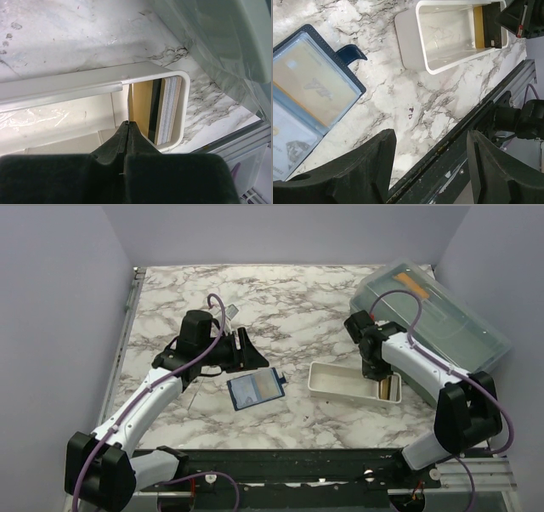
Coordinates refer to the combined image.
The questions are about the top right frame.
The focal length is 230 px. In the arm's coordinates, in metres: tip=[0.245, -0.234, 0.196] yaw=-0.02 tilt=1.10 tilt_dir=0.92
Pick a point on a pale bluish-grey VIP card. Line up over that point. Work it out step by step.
Pale bluish-grey VIP card: at (275, 138)
Spot straight below the gripper: (323, 116)
Gap right in the image ≈ -0.048 m
Gap up in the image ≈ -0.019 m
Image right, in the arm's axes = (cos(yaw), sin(yaw)) = (cos(-0.02), sin(-0.02)) = (1.000, -0.020)
Image up, in the arm's axes = (-sin(yaw), cos(yaw)) = (0.020, 1.000)
Move = gap right · image right + gap up · image up = -0.048 · (1.000, -0.020) + (-0.019) · (0.020, 1.000) = (-0.048, -0.018) m
Goal = tip + move = (0.245, -0.234) + (-0.048, -0.018) = (0.197, -0.252) m
Length of the move = √((-0.048)² + (-0.018)²) = 0.051 m
Lined up to begin with (within 0.02 m)? 0.051 ≥ 0.02, so no
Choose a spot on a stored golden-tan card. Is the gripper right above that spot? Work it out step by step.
Stored golden-tan card: at (307, 84)
Spot straight below the gripper: (323, 116)
Gap right in the image ≈ -0.017 m
Gap up in the image ≈ 0.036 m
Image right, in the arm's axes = (cos(yaw), sin(yaw)) = (cos(-0.02), sin(-0.02)) = (1.000, -0.020)
Image up, in the arm's axes = (-sin(yaw), cos(yaw)) = (0.020, 1.000)
Move = gap right · image right + gap up · image up = -0.017 · (1.000, -0.020) + 0.036 · (0.020, 1.000) = (-0.016, 0.036) m
Goal = tip + move = (0.245, -0.234) + (-0.016, 0.036) = (0.229, -0.198) m
Length of the move = √((-0.016)² + 0.036²) = 0.039 m
Lined up (within 0.02 m)? 0.039 ≥ 0.02, so no
